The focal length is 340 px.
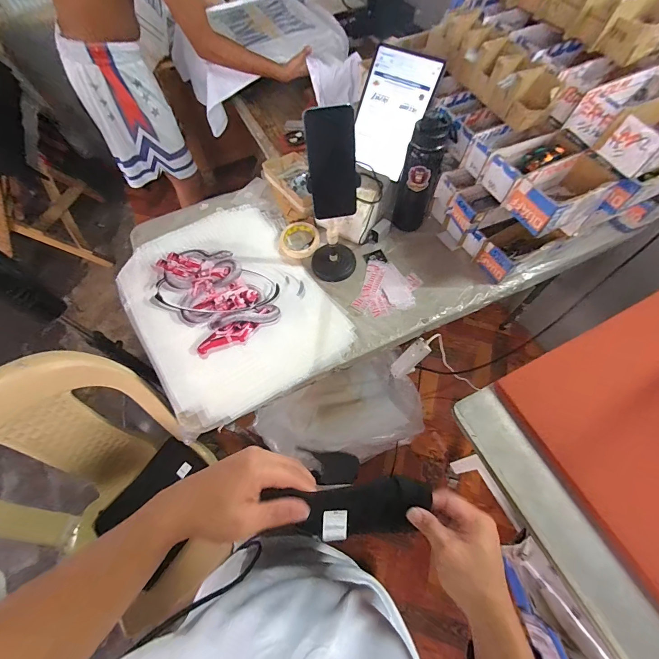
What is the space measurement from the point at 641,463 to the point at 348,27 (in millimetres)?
1741

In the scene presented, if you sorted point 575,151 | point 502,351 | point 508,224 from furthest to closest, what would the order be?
point 502,351
point 508,224
point 575,151

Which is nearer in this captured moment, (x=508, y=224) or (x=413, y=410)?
(x=508, y=224)

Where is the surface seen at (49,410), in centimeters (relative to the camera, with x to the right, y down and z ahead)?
(-61.3, 17.6, 73.5)

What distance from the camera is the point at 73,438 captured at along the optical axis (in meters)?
0.80

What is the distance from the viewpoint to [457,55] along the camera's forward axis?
739 mm

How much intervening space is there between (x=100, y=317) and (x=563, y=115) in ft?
6.99

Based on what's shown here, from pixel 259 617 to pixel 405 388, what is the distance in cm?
87.6

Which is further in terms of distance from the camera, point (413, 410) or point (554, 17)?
point (413, 410)

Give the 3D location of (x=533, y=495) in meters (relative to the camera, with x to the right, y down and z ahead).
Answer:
(0.298, 0.242, 0.490)

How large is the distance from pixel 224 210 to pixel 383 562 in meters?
1.28

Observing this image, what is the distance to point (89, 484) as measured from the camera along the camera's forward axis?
138.2 cm

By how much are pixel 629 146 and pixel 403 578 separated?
132.7 centimetres

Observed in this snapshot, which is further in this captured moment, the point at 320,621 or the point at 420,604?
the point at 420,604

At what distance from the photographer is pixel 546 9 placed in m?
0.67

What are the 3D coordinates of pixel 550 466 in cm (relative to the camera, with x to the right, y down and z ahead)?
(33.0, 20.5, 50.3)

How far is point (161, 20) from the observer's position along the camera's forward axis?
1502 mm

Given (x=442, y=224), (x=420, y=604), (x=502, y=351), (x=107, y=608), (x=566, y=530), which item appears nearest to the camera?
(x=107, y=608)

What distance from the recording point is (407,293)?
2.573 ft

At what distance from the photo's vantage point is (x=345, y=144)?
51.8 cm

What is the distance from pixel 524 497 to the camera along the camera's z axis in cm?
49.0

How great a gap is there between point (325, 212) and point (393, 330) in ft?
0.99

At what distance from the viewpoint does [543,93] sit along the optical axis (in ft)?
2.21
